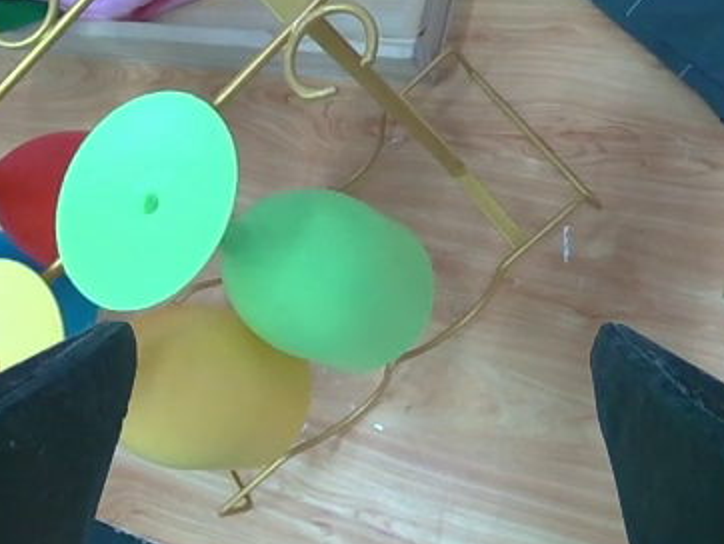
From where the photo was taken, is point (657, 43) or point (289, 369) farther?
point (657, 43)

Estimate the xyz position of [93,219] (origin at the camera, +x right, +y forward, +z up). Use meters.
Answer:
(-0.092, 0.270, 0.018)

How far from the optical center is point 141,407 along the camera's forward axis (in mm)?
332

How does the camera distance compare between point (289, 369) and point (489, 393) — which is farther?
point (489, 393)

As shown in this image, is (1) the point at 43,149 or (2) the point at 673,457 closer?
(2) the point at 673,457

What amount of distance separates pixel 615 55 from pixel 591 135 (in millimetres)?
62

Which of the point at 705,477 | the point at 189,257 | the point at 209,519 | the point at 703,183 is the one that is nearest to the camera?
the point at 705,477

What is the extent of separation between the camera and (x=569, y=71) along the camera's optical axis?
1.834ft

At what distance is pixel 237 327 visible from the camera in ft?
1.20

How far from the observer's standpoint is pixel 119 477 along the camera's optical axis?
649 mm

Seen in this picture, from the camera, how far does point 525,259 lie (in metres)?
0.55

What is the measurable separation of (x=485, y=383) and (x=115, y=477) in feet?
1.05

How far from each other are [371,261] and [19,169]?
174 millimetres

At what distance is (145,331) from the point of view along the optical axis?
34.7 cm

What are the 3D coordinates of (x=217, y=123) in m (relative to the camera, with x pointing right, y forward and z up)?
(-0.047, 0.252, 0.048)

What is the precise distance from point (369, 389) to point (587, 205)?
0.20m

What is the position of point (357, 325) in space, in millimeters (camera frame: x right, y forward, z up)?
(-2, 346, -23)

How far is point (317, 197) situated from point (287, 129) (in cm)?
32.4

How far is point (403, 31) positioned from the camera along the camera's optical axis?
56.0 centimetres

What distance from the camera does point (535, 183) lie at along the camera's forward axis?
0.56 metres

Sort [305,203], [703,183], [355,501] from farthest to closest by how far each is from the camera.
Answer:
1. [355,501]
2. [703,183]
3. [305,203]

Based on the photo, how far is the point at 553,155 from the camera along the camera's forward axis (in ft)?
1.80

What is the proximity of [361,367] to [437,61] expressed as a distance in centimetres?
26.6
